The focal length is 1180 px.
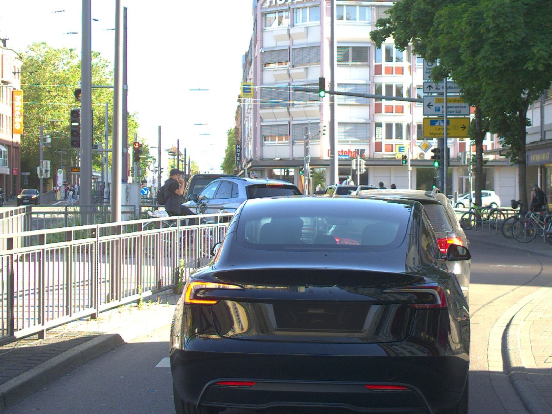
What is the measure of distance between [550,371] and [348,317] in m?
3.79

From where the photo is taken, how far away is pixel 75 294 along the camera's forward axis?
35.8 feet

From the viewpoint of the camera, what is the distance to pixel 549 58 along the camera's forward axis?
90.0ft

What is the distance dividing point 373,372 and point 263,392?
0.63m

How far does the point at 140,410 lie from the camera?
26.4 ft

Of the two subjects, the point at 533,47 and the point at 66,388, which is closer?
the point at 66,388

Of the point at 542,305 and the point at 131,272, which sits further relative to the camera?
the point at 542,305

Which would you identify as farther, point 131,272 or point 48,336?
point 131,272

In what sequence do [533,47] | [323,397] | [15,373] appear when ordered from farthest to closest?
[533,47], [15,373], [323,397]

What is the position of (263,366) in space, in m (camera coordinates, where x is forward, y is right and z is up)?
(6.60, -0.07, -0.88)

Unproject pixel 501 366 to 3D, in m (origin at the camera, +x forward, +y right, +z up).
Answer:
(10.08, 1.92, -1.35)

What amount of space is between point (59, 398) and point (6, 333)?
1379mm

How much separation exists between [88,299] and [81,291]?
0.20 m

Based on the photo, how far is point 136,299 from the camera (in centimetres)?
1262

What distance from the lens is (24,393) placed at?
318 inches

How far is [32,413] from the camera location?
7.79 m

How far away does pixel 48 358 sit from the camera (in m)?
9.48

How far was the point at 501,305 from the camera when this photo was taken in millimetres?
15021

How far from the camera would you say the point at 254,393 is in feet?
21.8

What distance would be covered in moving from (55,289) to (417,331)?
4806 millimetres

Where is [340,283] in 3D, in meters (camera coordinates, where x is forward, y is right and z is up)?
(6.63, 0.36, -0.43)

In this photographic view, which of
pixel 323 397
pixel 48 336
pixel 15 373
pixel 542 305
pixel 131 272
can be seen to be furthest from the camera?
pixel 542 305

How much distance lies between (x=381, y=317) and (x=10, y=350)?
4421 millimetres
